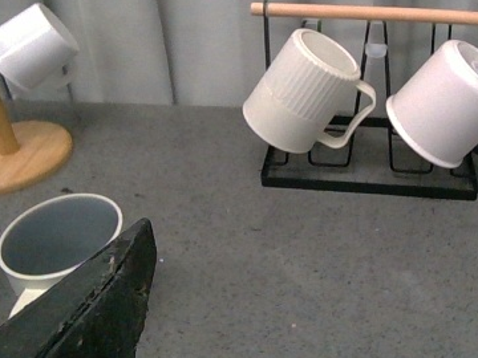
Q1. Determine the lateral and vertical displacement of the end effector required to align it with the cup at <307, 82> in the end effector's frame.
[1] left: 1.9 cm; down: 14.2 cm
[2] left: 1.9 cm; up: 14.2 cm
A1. 1

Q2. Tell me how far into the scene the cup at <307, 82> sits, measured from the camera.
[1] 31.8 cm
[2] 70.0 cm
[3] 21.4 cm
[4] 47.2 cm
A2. 4

